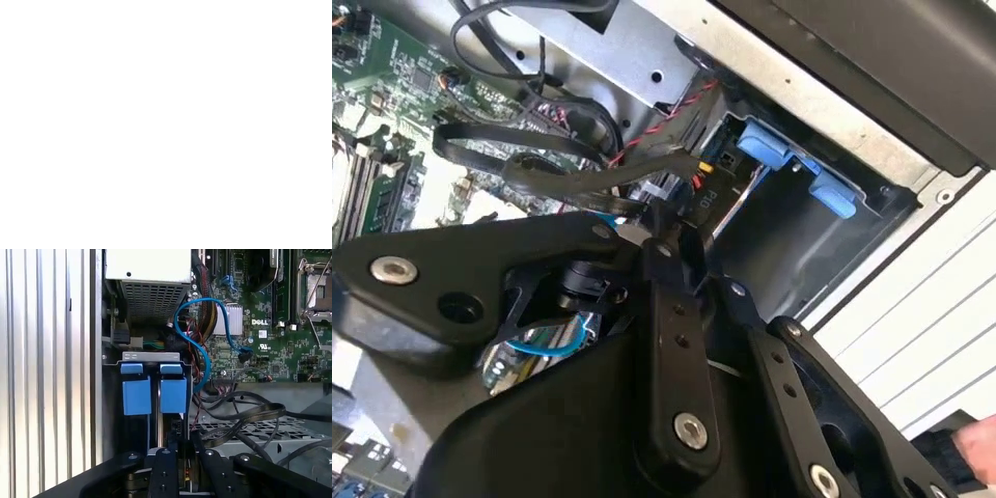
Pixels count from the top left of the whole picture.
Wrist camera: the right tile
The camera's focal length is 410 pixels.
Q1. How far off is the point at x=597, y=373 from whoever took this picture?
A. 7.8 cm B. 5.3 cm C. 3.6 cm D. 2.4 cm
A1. A.

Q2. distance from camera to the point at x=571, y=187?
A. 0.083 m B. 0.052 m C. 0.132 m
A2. C.

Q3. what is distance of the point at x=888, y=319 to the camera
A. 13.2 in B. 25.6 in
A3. A.

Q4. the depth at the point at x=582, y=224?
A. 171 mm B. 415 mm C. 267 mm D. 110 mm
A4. D.

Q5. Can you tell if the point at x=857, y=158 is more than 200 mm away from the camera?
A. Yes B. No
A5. B.

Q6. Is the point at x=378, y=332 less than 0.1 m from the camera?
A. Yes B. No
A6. A.

